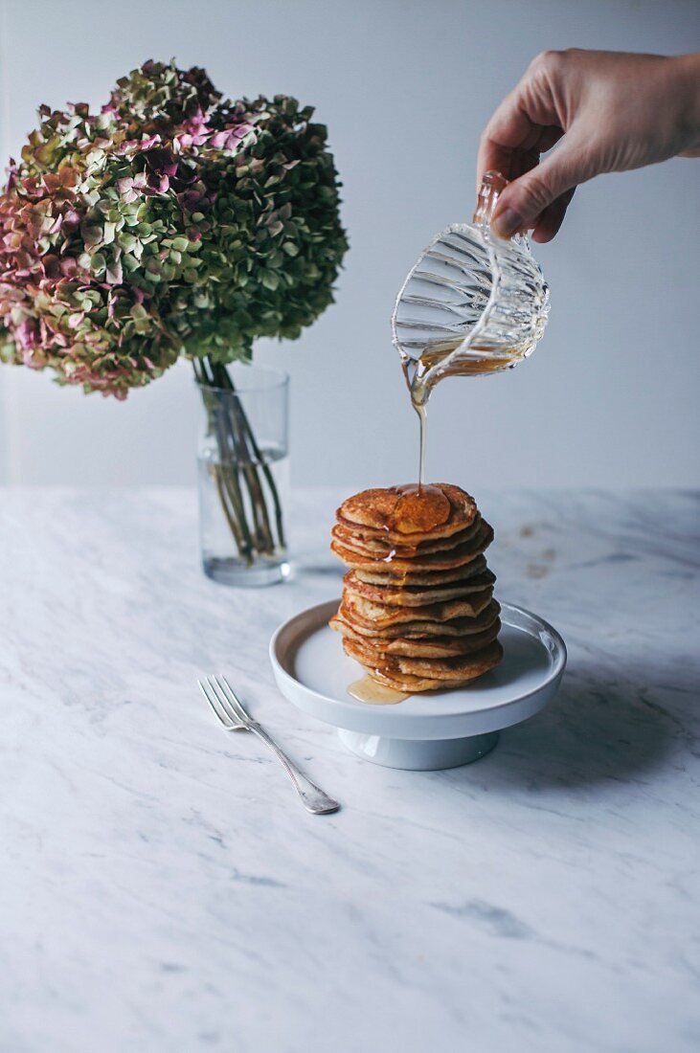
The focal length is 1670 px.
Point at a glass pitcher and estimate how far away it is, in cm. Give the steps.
Position in the image: (469, 302)
Opposite edges: (417, 406), (506, 180)
Apparent size = sqrt((506 - 417)^2 + (406 - 180)^2) = 243 px
True size: about 17.3 cm
Depth = focal length * true size / apparent size = 1670 * 17.3 / 243 = 118.9 cm
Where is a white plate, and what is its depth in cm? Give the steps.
Position in the image: (421, 713)
Opposite edges: (278, 685), (553, 694)
Apparent size = sqrt((553 - 278)^2 + (694 - 685)^2) = 275 px
True size: about 18.8 cm
Depth = focal length * true size / apparent size = 1670 * 18.8 / 275 = 114.2 cm
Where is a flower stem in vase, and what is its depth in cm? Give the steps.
Position in the image: (240, 469)
Opposite edges: (207, 357), (265, 555)
Apparent size = sqrt((265 - 207)^2 + (555 - 357)^2) = 206 px
True size: about 17.7 cm
Depth = focal length * true size / apparent size = 1670 * 17.7 / 206 = 143.5 cm
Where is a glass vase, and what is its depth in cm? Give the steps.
Position in the image: (244, 476)
Opposite edges: (244, 365), (244, 586)
Apparent size = 586 - 365 = 221 px
True size: about 19.0 cm
Depth = focal length * true size / apparent size = 1670 * 19.0 / 221 = 143.6 cm
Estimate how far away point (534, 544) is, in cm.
155.2
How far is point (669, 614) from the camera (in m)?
1.391
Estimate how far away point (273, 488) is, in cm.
143.8
